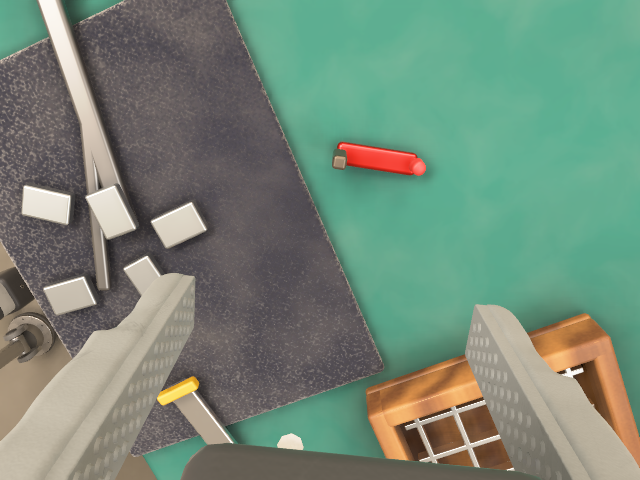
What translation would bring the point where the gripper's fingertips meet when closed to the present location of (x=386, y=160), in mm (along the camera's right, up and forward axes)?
(37, 71, 178)

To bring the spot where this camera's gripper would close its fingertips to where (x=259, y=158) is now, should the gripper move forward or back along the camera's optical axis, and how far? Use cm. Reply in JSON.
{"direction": "forward", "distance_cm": 18.0}

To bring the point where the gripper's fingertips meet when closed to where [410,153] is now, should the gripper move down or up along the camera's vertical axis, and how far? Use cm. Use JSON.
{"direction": "up", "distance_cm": 7.5}

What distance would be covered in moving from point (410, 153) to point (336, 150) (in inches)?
1.88

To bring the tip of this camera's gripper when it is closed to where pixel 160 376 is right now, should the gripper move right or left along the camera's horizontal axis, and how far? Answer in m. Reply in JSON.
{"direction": "left", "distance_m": 0.042}

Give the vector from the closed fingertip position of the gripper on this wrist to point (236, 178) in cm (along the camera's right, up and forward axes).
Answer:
(-5.5, 6.0, 18.4)

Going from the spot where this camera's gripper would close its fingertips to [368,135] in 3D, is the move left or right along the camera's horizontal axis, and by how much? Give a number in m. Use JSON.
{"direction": "right", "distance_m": 0.026}

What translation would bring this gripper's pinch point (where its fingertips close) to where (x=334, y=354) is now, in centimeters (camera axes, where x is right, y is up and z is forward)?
(0.6, -5.6, 22.0)

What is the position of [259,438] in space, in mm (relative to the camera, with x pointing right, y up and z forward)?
(-45, -147, 420)

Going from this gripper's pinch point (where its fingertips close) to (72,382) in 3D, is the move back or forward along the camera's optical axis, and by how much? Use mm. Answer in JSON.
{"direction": "back", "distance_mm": 60}

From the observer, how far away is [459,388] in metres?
0.36

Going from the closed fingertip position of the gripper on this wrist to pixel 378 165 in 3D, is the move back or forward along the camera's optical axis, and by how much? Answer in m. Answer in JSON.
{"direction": "forward", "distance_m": 0.179}

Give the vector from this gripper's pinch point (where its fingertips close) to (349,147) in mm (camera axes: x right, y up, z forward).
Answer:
(14, 78, 177)

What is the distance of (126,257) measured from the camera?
37.0cm

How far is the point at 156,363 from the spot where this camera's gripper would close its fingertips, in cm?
5.6

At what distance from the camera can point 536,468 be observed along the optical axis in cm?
11.0

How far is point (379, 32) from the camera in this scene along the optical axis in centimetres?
33.0

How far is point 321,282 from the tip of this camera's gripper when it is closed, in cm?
20.4
